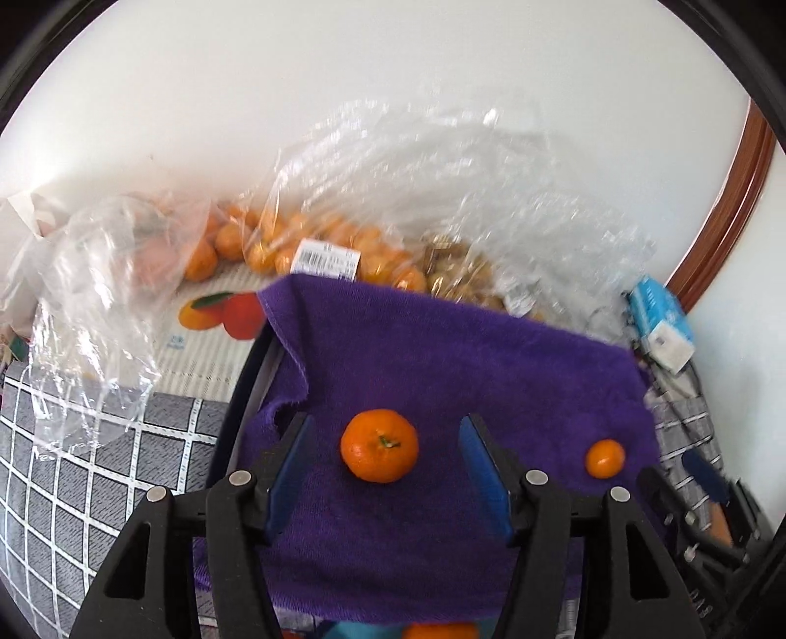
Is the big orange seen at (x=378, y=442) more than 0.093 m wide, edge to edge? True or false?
false

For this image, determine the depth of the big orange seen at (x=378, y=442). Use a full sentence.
The range from the camera to the big orange seen at (x=378, y=442) is 0.148 m.

